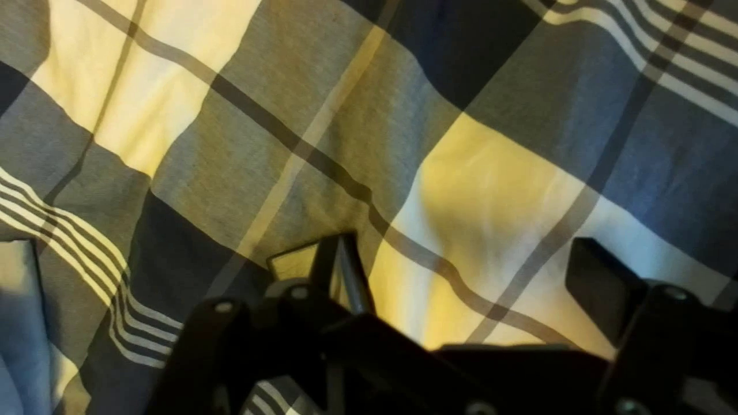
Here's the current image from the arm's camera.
If you measured straight from pixel (661, 187) to pixel (327, 266) with a ruler, what would you get (cm)? Leave out the unit.

16.1

I'd like the distance from the camera to pixel (555, 208). Give it in cm. Leave out the unit.

20.3

What margin of depth does pixel (139, 363) have over pixel (661, 187) (cm)? Leave out the unit.

7.8

What's the camera's distance to pixel (397, 177) (cm)? Leave out the unit.

22.9

Compute the depth of pixel (327, 266) in camera coordinates. Give it in cm. Leave out the unit.

13.2

Pick the farther one: pixel (504, 176) or pixel (321, 146).

pixel (321, 146)

